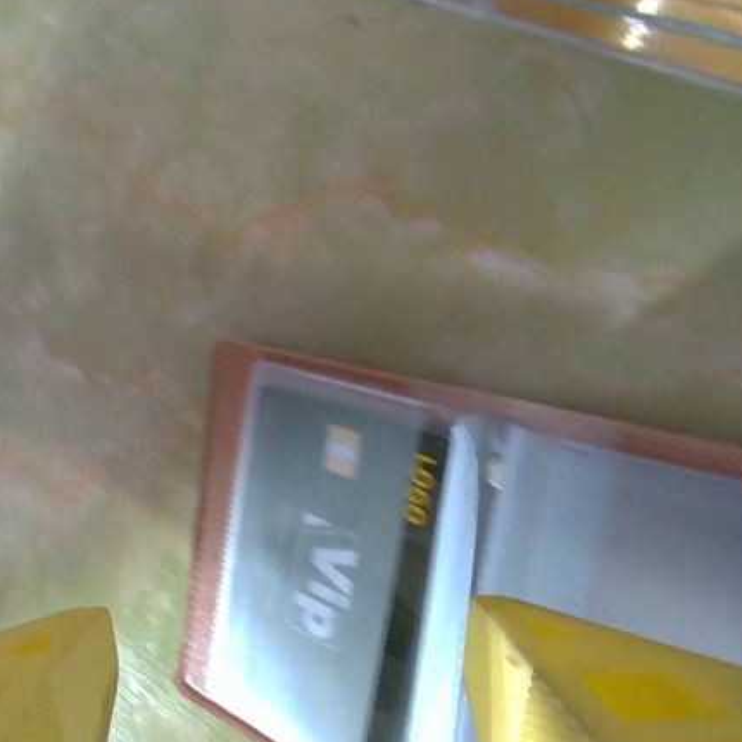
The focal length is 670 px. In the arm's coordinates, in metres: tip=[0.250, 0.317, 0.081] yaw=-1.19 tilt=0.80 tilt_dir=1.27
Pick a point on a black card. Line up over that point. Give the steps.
Black card: at (323, 559)
Where the gripper would land: (465, 551)
Error right in the picture ~ -0.036 m
Error up in the picture ~ -0.006 m
Picture right, in the arm's axes = (cos(yaw), sin(yaw)) = (cos(-1.19), sin(-1.19)) = (0.372, -0.928)
Picture up, in the arm's axes = (-sin(yaw), cos(yaw)) = (0.928, 0.372)
Move = error right * picture right + error up * picture up = -0.036 * (0.372, -0.928) + (-0.006) * (0.928, 0.372) = (-0.019, 0.031) m
New position = tip + move = (0.250, 0.317) + (-0.019, 0.031) = (0.231, 0.348) m
Length of the move = sqrt((-0.019)**2 + 0.031**2) = 0.036 m
Lined up before the move (within 0.02 m)? 0.036 >= 0.02, so no
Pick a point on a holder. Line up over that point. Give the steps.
Holder: at (214, 525)
Where the gripper would land: (465, 551)
Error right in the picture ~ -0.074 m
Error up in the picture ~ -0.002 m
Picture right, in the arm's axes = (cos(yaw), sin(yaw)) = (cos(-1.19), sin(-1.19)) = (0.372, -0.928)
Picture up, in the arm's axes = (-sin(yaw), cos(yaw)) = (0.928, 0.372)
Move = error right * picture right + error up * picture up = -0.074 * (0.372, -0.928) + (-0.002) * (0.928, 0.372) = (-0.029, 0.068) m
New position = tip + move = (0.250, 0.317) + (-0.029, 0.068) = (0.221, 0.385) m
Length of the move = sqrt((-0.029)**2 + 0.068**2) = 0.074 m
Lined up before the move (within 0.02 m)? 0.074 >= 0.02, so no
